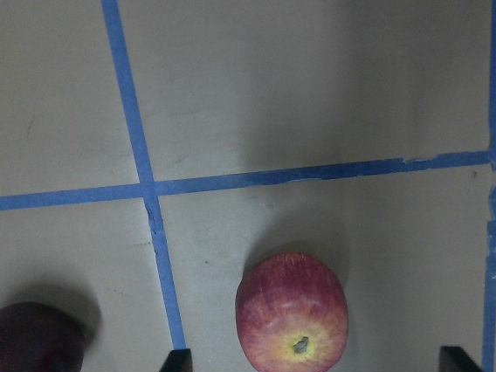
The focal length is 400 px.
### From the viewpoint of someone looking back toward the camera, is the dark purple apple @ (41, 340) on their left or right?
Right

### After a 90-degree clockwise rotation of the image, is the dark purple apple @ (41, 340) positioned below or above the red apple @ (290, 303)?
Above

